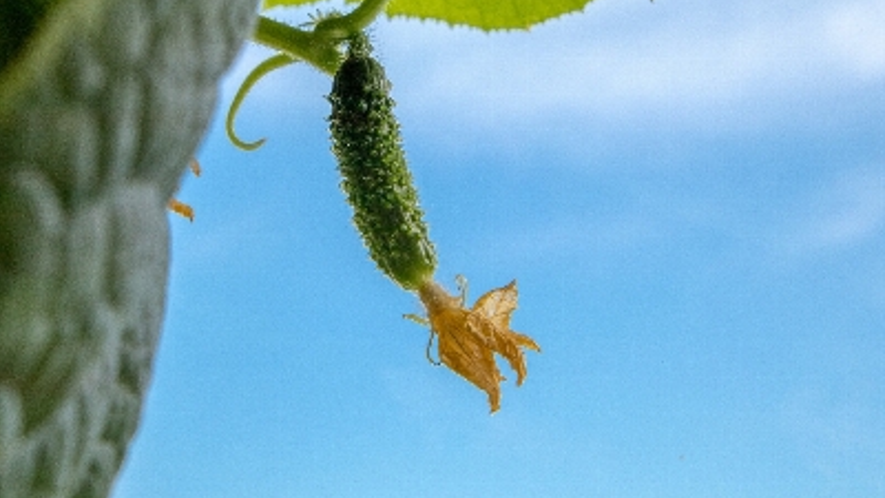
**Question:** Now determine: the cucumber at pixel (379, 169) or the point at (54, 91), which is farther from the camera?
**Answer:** The cucumber at pixel (379, 169)

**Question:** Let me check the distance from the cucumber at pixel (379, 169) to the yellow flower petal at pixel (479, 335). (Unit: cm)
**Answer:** 4.8 cm

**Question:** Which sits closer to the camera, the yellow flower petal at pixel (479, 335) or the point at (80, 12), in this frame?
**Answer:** The point at (80, 12)

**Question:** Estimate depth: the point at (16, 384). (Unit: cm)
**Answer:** 26.0 cm

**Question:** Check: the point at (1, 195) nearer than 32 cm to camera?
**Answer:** Yes

